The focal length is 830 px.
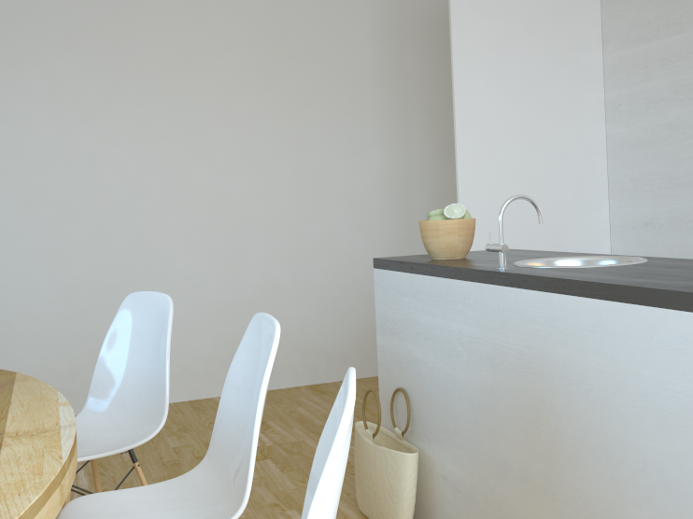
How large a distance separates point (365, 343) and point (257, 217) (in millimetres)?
1126

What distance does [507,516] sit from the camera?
236 cm

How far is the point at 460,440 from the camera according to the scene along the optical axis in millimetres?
2606

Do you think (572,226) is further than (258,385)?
Yes

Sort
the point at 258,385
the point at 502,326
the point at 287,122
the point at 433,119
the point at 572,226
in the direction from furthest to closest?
the point at 433,119 → the point at 287,122 → the point at 572,226 → the point at 502,326 → the point at 258,385

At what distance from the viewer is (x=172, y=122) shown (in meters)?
5.14

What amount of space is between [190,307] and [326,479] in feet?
13.9

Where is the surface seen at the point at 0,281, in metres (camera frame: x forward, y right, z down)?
(4.86, -1.97, 0.12)

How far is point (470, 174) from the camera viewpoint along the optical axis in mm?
4329

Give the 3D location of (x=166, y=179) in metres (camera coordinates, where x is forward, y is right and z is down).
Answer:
(5.14, -1.10, -0.49)

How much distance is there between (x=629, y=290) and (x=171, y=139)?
3856mm

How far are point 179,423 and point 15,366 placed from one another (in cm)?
104

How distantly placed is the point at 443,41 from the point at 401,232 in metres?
1.39

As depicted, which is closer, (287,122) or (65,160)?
(65,160)

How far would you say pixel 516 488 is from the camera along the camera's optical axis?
90.7 inches

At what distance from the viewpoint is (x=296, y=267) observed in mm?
5443

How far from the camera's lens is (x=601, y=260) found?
2647mm

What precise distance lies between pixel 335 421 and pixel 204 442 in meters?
3.07

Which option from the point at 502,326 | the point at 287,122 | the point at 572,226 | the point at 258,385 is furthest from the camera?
the point at 287,122

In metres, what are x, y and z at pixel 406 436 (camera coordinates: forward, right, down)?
(3.02, 0.22, 0.64)

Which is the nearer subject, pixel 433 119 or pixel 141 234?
pixel 141 234

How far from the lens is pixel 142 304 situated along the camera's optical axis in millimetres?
2821

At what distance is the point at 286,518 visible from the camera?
316 centimetres
